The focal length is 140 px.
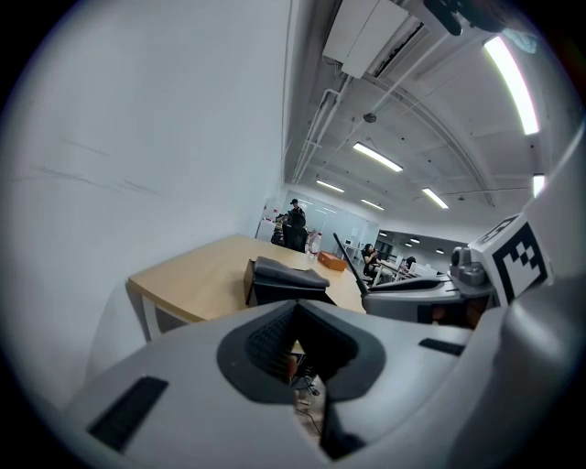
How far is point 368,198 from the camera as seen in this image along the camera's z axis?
497.6 centimetres

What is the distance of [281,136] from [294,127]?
3.680ft

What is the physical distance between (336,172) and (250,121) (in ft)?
16.15

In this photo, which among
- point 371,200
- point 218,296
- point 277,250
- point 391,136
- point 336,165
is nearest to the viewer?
point 218,296

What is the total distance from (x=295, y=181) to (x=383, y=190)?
11.604 ft

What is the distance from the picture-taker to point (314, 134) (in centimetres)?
231.3

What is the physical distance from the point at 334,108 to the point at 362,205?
407.6 cm

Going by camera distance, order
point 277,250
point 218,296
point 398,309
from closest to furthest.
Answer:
point 398,309 < point 218,296 < point 277,250

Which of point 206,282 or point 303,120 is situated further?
point 303,120

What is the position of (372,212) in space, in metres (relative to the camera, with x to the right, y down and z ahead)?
(3.087, -0.897, 4.995)

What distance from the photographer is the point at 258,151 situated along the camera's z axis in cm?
103.4

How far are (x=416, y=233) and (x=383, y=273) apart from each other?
3.11 meters

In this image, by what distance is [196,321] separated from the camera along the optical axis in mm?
238

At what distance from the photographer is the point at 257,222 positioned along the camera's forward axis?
2190 millimetres

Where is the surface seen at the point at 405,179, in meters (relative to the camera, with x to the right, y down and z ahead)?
(3.574, -1.794, 3.561)

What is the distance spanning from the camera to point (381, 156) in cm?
224.2

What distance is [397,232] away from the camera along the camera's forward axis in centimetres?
475.2

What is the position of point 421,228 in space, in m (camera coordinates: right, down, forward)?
(4.928, -0.240, 4.214)

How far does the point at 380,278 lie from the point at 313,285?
3350 mm

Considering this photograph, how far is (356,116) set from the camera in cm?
224.9

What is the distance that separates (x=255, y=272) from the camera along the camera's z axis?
37.9cm

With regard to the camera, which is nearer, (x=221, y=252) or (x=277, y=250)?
(x=221, y=252)
